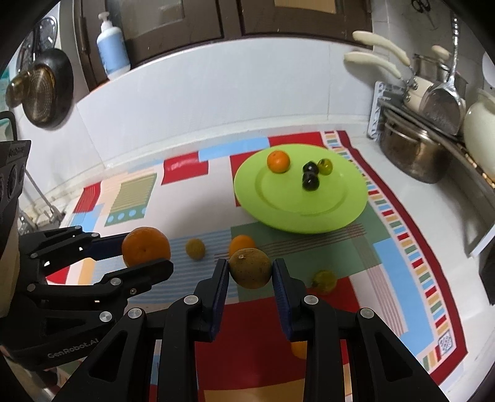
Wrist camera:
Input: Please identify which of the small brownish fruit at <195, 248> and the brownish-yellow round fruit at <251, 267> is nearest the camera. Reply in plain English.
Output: The brownish-yellow round fruit, I think.
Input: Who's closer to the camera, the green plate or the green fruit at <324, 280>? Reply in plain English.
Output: The green fruit is the nearer one.
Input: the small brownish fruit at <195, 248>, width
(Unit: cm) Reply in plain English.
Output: 2.7 cm or so.
